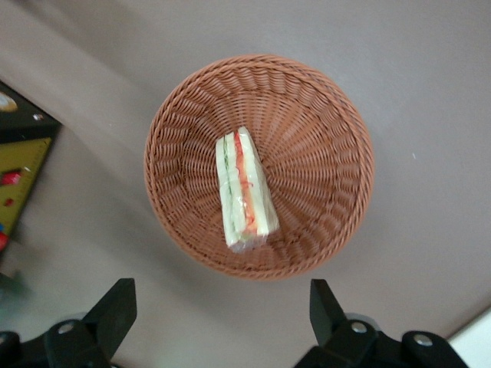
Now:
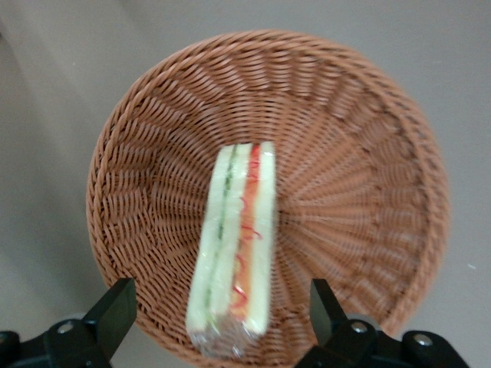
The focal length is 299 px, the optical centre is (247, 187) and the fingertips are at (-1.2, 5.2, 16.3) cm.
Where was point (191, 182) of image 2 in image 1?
[207, 170]
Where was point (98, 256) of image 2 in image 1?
[170, 233]
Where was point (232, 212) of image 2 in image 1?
[233, 177]
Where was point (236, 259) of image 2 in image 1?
[243, 201]
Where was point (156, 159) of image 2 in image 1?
[181, 163]
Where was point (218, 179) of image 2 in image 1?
[220, 161]
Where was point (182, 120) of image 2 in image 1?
[187, 133]
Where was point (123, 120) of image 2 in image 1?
[153, 148]
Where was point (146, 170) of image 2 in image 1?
[178, 172]
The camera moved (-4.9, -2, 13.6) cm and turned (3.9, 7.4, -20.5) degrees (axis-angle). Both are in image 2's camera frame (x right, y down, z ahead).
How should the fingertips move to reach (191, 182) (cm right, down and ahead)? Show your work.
Match in image 1: (207, 170)
Lens distortion: small, but the parallax is too slight for a reliable depth
Depth ≈ 28.4 cm
Right of the camera = (x - centre x) * depth / focal length = (191 - 247) * 28.4 / 299 = -5.3 cm
Down from the camera = (y - centre y) * depth / focal length = (182 - 187) * 28.4 / 299 = -0.5 cm
From the fingertips = (right, down, depth) - fingertips = (-5.3, -0.5, 28.4) - (-1.2, 5.2, 16.3) = (-4.1, -5.7, 12.1) cm
Between the fingers? no
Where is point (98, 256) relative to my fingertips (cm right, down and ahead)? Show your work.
Match in image 1: (170, 233)
Lens distortion: small
With the camera's turn undone = (170, 233) rotated by (-3.9, -7.4, 20.5) degrees = (111, 217)
Shift in y = 217 - 256 = -39 px
Pixels from centre = 217 - 187 = 30 px
Depth = (focal length * move down - pixels from centre * move ahead) / shift = (299 * (-2) - 30 * 13.6) / (-39) = (-598 - 408) / (-39) = -1006 / (-39) = 25.8 cm
Right of the camera = (x - centre x) * depth / focal length = (98 - 247) * 25.8 / 299 = -12.9 cm
Down from the camera = (y - centre y) * depth / focal length = (256 - 187) * 25.8 / 299 = 6.0 cm
From the fingertips = (right, down, depth) - fingertips = (-12.9, 6.0, 25.8) - (-1.2, 5.2, 16.3) = (-11.7, 0.8, 9.5) cm
Between the fingers? no
